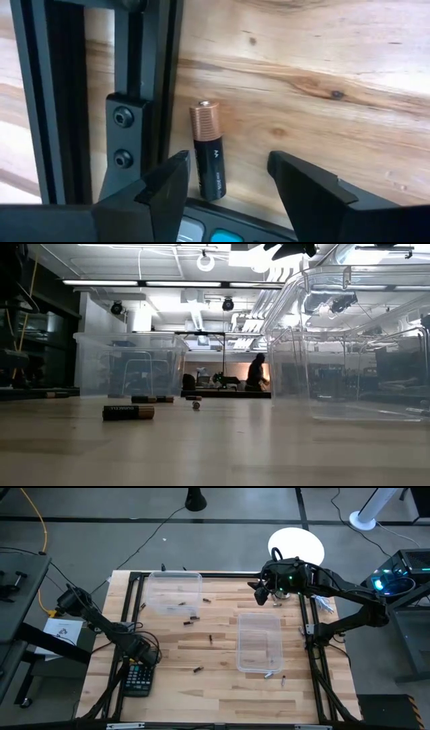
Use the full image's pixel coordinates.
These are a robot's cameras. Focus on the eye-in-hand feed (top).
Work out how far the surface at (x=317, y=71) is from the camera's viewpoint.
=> 8.5 cm.
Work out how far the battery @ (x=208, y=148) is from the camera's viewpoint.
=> 10.0 cm.
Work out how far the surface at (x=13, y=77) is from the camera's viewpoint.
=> 12.7 cm.
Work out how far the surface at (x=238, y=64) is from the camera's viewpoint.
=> 9.2 cm.
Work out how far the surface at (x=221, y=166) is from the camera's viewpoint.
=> 10.5 cm.
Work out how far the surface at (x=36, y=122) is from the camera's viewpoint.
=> 10.6 cm.
